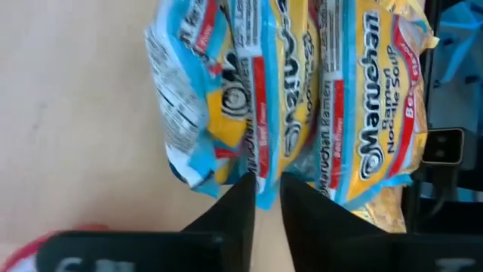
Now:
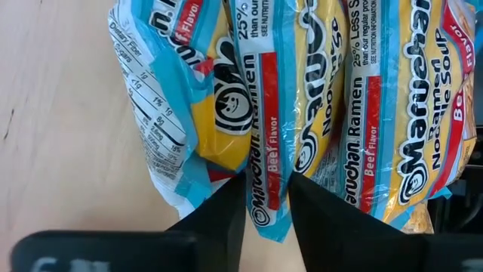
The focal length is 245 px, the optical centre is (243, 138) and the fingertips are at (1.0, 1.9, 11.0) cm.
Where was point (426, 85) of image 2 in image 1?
[377, 86]
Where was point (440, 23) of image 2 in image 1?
[391, 41]
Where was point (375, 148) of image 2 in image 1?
[341, 135]
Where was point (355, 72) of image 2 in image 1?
[325, 77]
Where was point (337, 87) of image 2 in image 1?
[314, 88]
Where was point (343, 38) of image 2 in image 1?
[316, 51]
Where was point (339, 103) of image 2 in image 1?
[317, 101]
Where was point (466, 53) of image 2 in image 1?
[412, 64]
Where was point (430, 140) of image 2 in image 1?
[384, 129]
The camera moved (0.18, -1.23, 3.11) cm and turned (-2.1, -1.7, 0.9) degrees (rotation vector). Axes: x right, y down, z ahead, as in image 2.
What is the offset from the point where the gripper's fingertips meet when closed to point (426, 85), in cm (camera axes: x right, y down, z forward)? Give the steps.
Same point in image 1: (377, 86)
Lens distortion: small
With the camera's turn undone = (377, 86) rotated by (2.1, 1.7, -0.9) degrees = (387, 73)
Shift in x = 387 - 426 = -39 px
Pixels from centre = 387 - 243 = 144 px
Depth = (focal length · move right - pixels from centre · move ahead) / shift = (245 · 0.18 - 144 · 3.11) / (-39) = (44.1 - 447.84) / (-39) = -403.74 / (-39) = 10.4 cm
Right of the camera = (x - centre x) · depth / focal length = (426 - 243) · 10.4 / 245 = 7.8 cm
Down from the camera = (y - centre y) · depth / focal length = (85 - 138) · 10.4 / 245 = -2.2 cm
From the fingertips = (right, down, depth) - fingertips = (7.8, -2.2, 10.4) - (1.0, 1.9, 11.0) = (6.8, -4.1, -0.6) cm
Would closing now pinch that exact spot? no
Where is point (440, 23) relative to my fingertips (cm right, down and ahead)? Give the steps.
Same point in image 1: (391, 41)
Lens distortion: small
With the camera's turn undone = (391, 41) rotated by (2.1, 1.7, -0.9) degrees = (402, 26)
Shift in x = 402 - 440 = -38 px
Pixels from centre = 402 - 243 = 159 px
Depth = (focal length · move right - pixels from centre · move ahead) / shift = (245 · 0.18 - 159 · 3.11) / (-38) = (44.1 - 494.49) / (-38) = -450.39 / (-38) = 11.9 cm
Right of the camera = (x - centre x) · depth / focal length = (440 - 243) · 11.9 / 245 = 9.6 cm
Down from the camera = (y - centre y) · depth / focal length = (23 - 138) · 11.9 / 245 = -5.6 cm
From the fingertips = (right, down, depth) - fingertips = (9.6, -5.6, 11.9) - (1.0, 1.9, 11.0) = (8.6, -7.5, 0.9) cm
Would closing now pinch that exact spot? no
